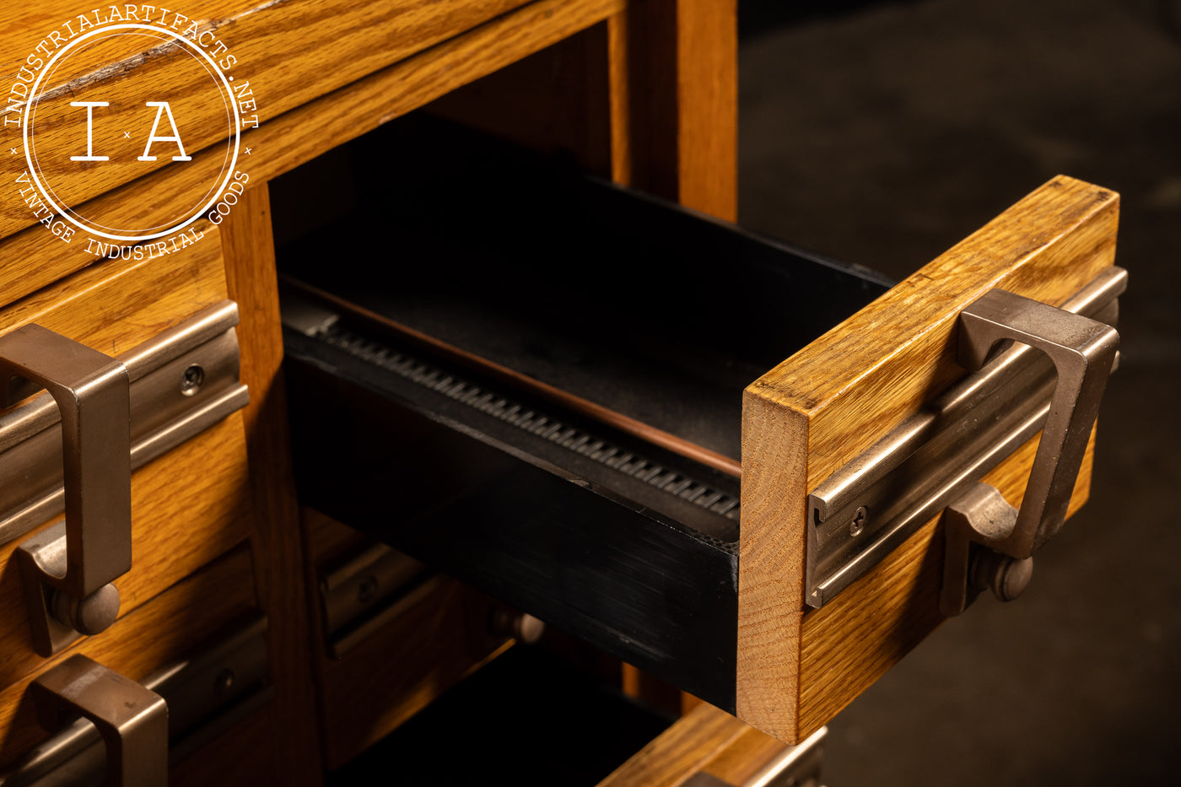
How far off is the copper colored rod located at (542, 390) from whoever took this picture?
Roughly 38.5 in
